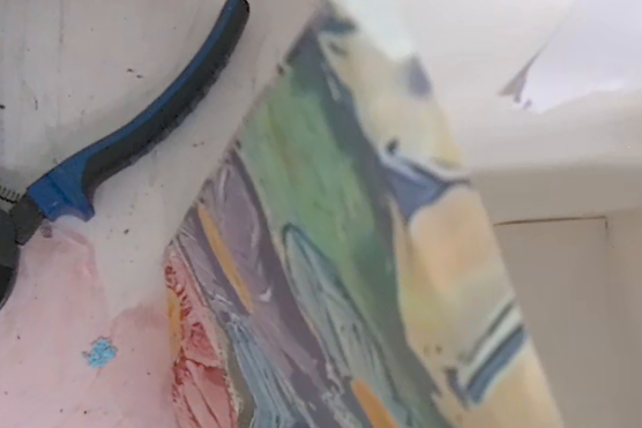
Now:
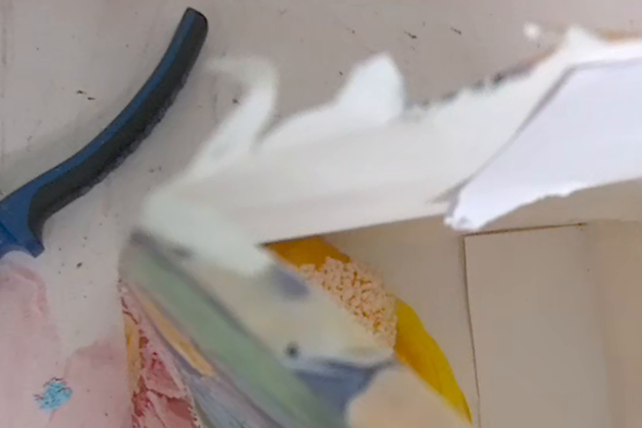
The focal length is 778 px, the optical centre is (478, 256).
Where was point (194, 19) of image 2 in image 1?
[237, 3]
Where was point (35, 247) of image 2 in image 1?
[87, 211]
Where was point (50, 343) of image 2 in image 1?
[98, 303]
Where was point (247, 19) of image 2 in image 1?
[285, 4]
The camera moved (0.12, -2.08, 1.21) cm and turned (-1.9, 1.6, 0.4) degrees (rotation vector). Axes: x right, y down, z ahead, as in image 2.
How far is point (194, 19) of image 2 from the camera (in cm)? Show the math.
Match in image 1: (237, 3)
Lens distortion: small, but non-square pixels can throw off triangulation
Depth by eye ≈ 29.7 cm
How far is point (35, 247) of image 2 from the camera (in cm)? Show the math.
Match in image 1: (87, 211)
Lens distortion: small
Corrected for the turn = (87, 211) rotated by (1.9, -1.6, -0.4) degrees = (58, 187)
Disparity in y = 187 - 247 = -60 px
Pixels from centre = 187 - 256 = -69 px
Depth = (focal length · move down - pixels from centre · move ahead) / disparity = (778 · (-2.08) - (-69) · 1.21) / (-60) = (-1618.24 - (-83.49)) / (-60) = -1534.75 / (-60) = 25.6 cm
